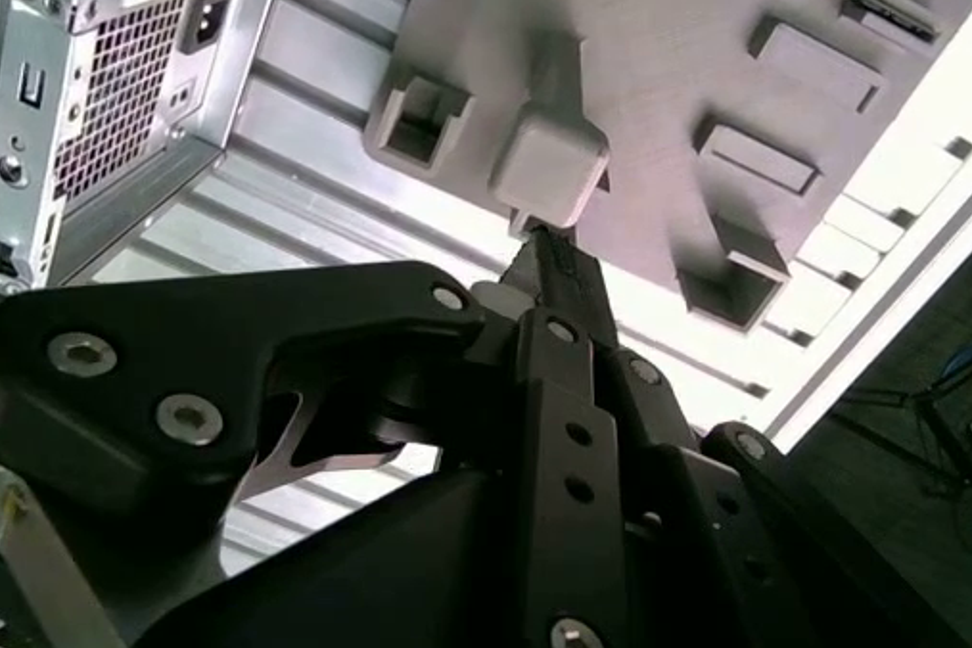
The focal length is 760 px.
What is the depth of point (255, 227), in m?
0.397
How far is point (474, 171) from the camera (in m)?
0.367
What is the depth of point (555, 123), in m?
0.214
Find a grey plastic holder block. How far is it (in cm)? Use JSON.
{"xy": [739, 298], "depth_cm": 37.1}
